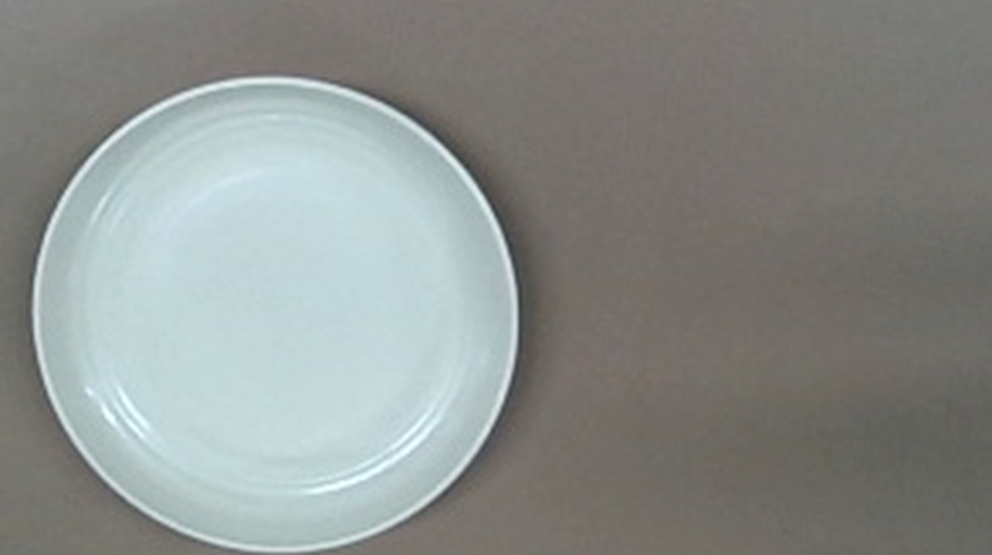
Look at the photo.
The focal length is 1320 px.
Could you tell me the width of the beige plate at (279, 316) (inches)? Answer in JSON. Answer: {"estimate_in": 7.8}
